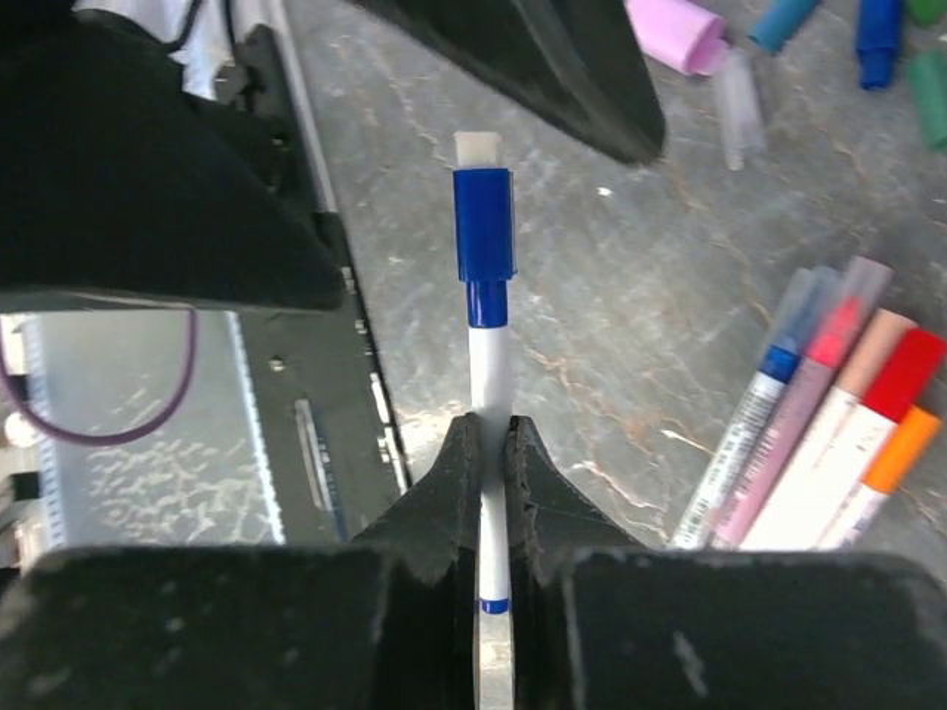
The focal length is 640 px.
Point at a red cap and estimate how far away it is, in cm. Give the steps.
Location: (915, 361)
Edges: (880, 413), (931, 335)
Size in the image = √((931 - 880)² + (413 - 335)²) = 93 px
Real size ≈ 2.9 cm
Distance from the camera = focal length × real size / size in the image = 640 × 2.9 / 93 = 20.0 cm
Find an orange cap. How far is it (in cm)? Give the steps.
Location: (915, 432)
Edges: (874, 490), (929, 413)
Size in the image = √((929 - 874)² + (490 - 413)²) = 95 px
Real size ≈ 3.1 cm
Distance from the camera = focal length × real size / size in the image = 640 × 3.1 / 95 = 20.9 cm
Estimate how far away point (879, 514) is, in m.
0.221
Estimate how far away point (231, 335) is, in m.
0.453
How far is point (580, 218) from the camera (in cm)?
29.3
